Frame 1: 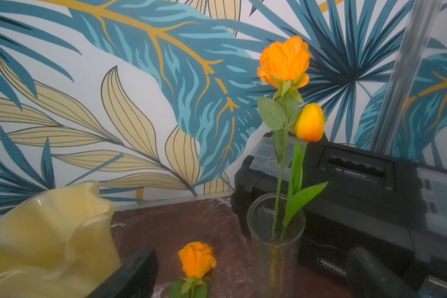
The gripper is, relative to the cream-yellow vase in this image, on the right.
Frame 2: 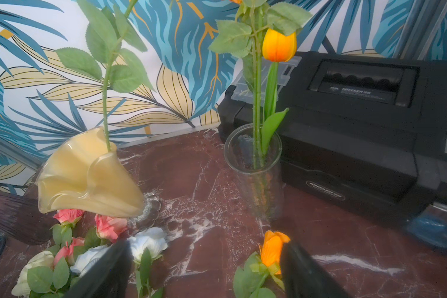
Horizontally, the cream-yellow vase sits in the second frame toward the left.
